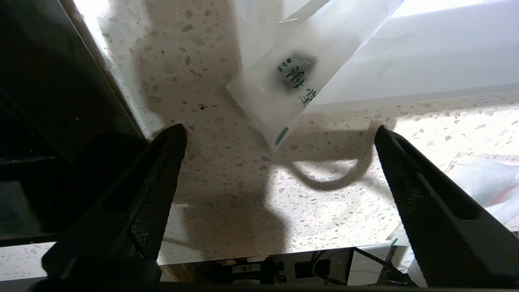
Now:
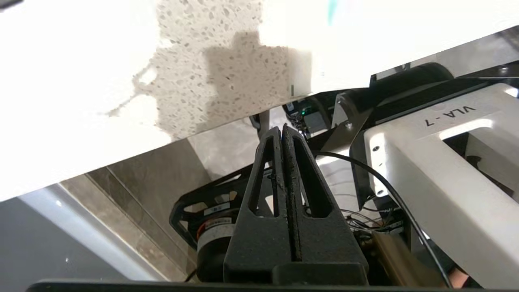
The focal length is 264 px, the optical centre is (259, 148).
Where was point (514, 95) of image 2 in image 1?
out of view
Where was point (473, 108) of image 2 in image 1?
out of view
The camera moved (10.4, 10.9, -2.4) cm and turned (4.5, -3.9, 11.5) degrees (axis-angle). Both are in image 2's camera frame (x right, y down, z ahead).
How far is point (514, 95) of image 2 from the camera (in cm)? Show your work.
In image 1: out of view, so can't triangulate
Depth by eye ≈ 32.3 cm
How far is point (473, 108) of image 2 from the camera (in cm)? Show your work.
In image 1: out of view, so can't triangulate
Depth by eye ≈ 32.2 cm
